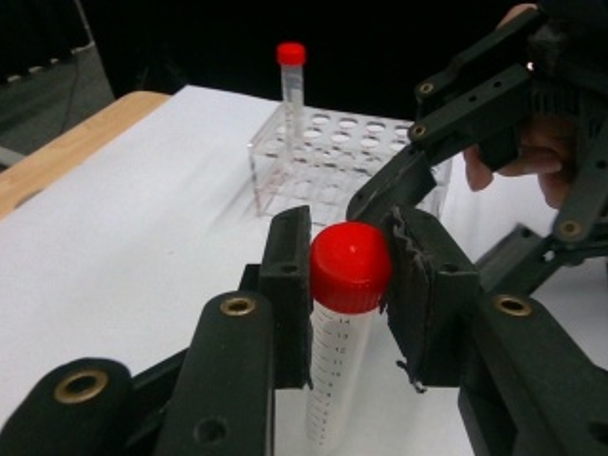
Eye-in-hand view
I want to know how far the red-capped tube seen at (x=344, y=329) is from the camera. Answer: Approx. 9.7 centimetres.
How far is the spot at (x=215, y=398) from me, looking through this camera? Answer: Approx. 5.2 centimetres.
quick q: the spot at (x=0, y=282) farther from cam than the spot at (x=263, y=50)? Answer: No.
Using depth, how far is the spot at (x=215, y=398) from the red-capped tube seen at (x=344, y=329)? Answer: Approx. 5.0 centimetres.
Give the 3D distance separating the spot at (x=322, y=352) and the spot at (x=19, y=73). Answer: Approx. 243.5 centimetres.
camera to the spot at (x=322, y=352) distance pls Answer: Approx. 10.8 centimetres.
Tell me the distance from the viewpoint to the spot at (x=382, y=430). Answer: Approx. 23.3 centimetres.
Say the depth of the spot at (x=477, y=170). Answer: Approx. 19.5 centimetres.
